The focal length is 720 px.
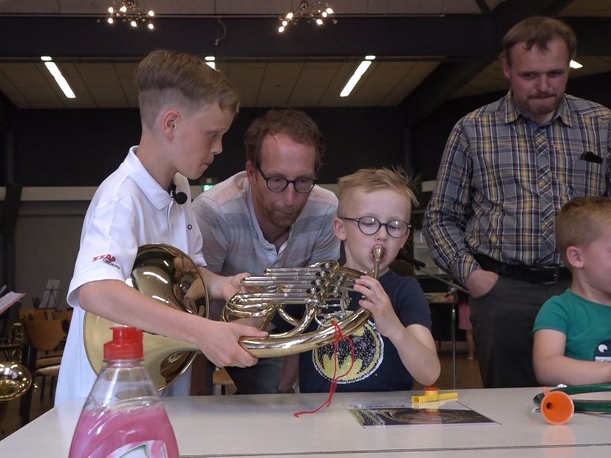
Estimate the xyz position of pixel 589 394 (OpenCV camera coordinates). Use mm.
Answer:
(634, 370, 1650)

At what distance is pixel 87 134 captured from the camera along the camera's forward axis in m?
14.8

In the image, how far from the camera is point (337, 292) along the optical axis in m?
1.59

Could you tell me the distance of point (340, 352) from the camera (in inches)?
74.2

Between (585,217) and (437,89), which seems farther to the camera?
(437,89)

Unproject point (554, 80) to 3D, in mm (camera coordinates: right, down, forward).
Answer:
(829, -496, 2458)

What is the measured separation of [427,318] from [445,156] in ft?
3.26

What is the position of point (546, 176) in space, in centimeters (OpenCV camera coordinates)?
(84, -18, 257)

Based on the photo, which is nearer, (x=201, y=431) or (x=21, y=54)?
(x=201, y=431)

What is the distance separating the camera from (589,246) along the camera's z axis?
210 cm

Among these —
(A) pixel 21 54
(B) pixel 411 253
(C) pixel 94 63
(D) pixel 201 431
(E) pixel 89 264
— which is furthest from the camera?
(B) pixel 411 253

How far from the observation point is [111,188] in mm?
1697

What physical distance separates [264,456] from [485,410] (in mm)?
585

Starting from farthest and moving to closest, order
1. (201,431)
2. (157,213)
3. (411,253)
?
(411,253)
(157,213)
(201,431)

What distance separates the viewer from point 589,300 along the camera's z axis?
209 cm

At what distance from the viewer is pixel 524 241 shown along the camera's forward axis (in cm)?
250

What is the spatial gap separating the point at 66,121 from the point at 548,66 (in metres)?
13.7

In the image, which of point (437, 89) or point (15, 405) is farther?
point (437, 89)

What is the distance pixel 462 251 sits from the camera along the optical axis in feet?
8.44

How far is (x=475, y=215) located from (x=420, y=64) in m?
9.76

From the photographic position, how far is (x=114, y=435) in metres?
0.71

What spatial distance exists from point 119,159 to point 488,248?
13.0 metres

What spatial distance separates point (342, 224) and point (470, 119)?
969 millimetres
